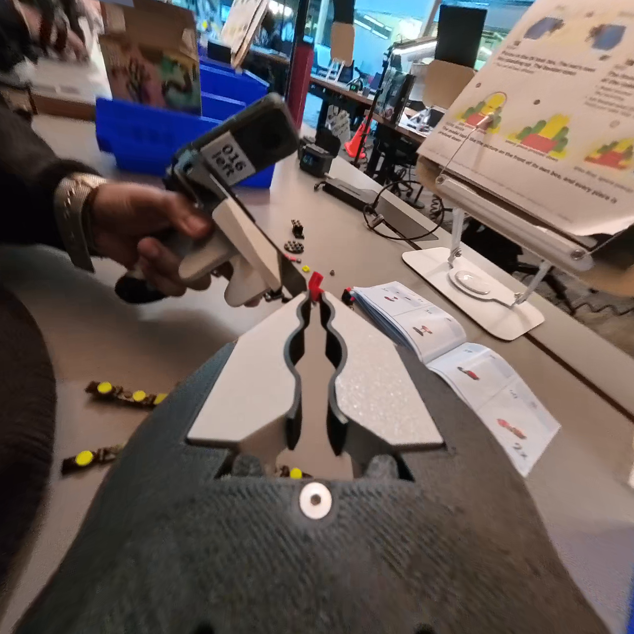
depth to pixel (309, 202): 563mm
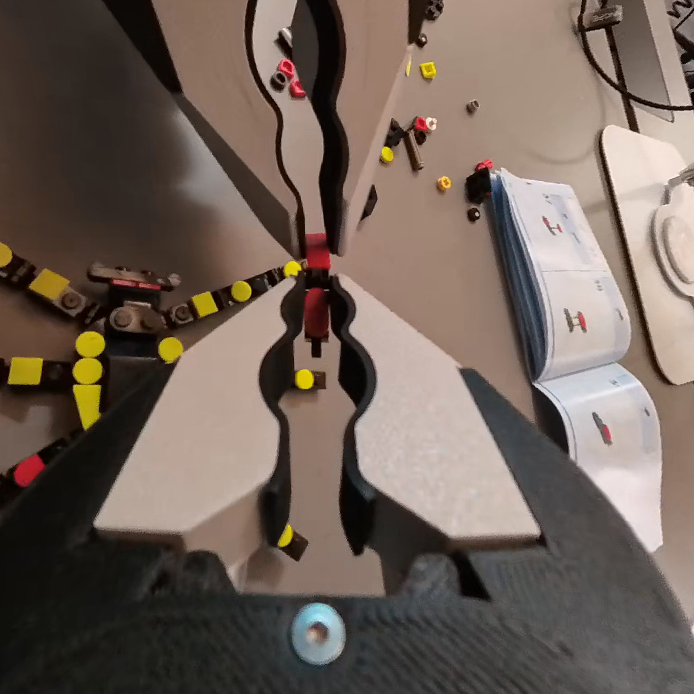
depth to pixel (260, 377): 92mm
